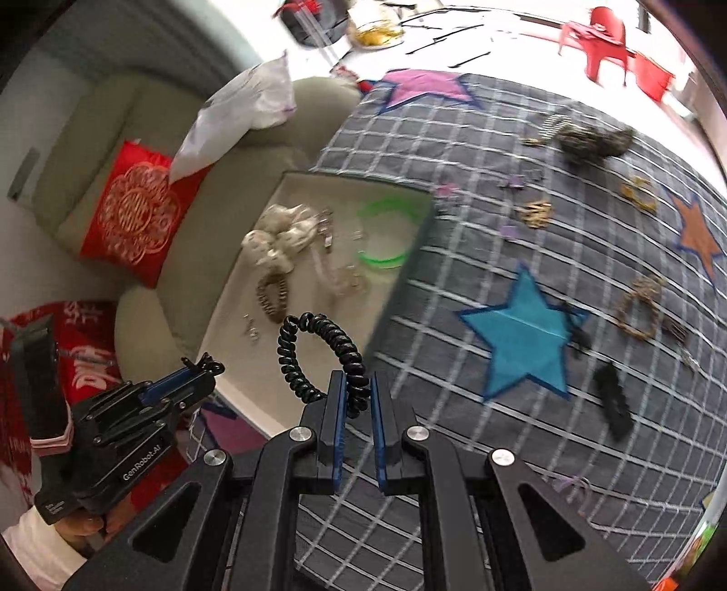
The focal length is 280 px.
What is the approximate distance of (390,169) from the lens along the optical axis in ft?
1.04

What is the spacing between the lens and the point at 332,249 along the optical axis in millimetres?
313

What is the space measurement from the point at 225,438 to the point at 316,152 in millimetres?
563

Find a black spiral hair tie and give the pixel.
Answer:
(317, 359)

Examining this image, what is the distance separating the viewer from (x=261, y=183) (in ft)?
1.76

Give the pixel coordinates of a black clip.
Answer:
[613,400]

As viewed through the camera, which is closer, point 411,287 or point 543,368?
point 543,368

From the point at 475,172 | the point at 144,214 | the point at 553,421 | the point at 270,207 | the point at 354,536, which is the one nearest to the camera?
the point at 553,421

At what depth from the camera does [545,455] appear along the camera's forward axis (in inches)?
7.32

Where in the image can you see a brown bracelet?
[640,309]

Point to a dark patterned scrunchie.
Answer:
[590, 139]

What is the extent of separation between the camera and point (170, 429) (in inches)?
5.35

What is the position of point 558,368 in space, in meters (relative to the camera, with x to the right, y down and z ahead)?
(0.184, 0.053, 0.202)

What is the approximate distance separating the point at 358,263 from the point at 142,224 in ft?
2.43

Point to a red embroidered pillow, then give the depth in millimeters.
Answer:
(131, 218), 604 millimeters

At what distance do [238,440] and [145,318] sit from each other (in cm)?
54.0

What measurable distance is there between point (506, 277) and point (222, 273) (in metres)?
0.52

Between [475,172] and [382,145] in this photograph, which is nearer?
[475,172]

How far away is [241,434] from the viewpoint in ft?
1.01

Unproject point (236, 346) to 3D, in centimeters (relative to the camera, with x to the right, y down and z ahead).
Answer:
(-15.4, 4.7, 33.7)

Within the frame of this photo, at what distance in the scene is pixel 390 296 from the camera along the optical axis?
0.803 feet

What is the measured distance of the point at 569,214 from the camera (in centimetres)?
22.4
